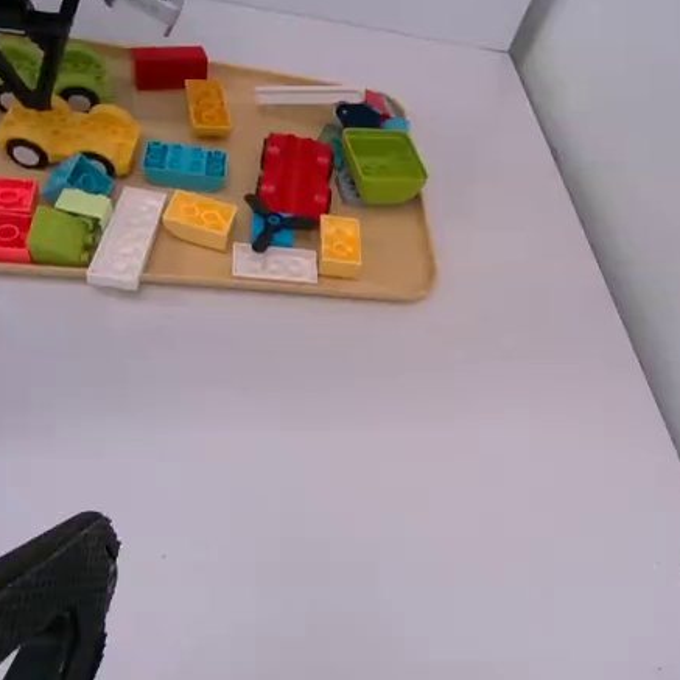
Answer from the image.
How distant is the yellow block at x=340, y=257 from the gripper fingertips? No need to be exact.
Answer: ~398mm
Give the depth of the brown tray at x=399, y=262 relative to the camera. No need to be exact.
Answer: ~525mm
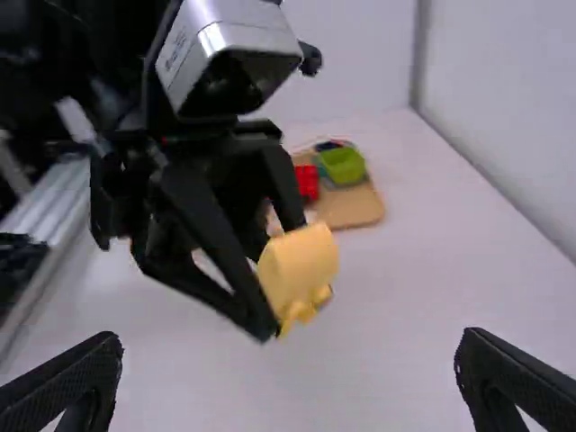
How distant is the yellow block from the gripper fingertips? No need to be exact.
Answer: ~47mm
